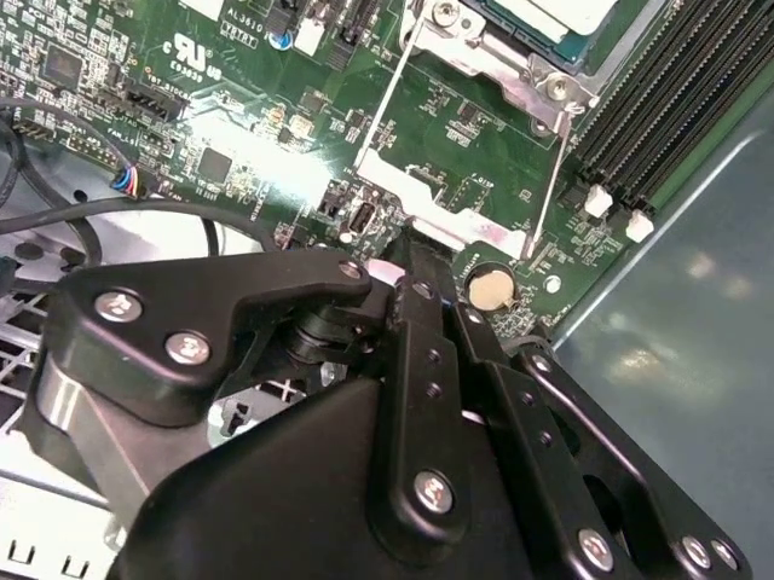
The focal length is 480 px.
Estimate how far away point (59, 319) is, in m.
0.064
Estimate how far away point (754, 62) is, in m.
0.163
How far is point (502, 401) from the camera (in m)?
0.091
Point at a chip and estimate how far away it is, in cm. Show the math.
Pixel: (213, 166)
Opposite edges: (201, 160), (228, 173)
Apparent size = sqrt((228 - 201)^2 + (173 - 160)^2) = 30 px
True size: about 1.1 cm
Distance from the camera = focal length * true size / apparent size = 480 * 1.1 / 30 = 17.6 cm
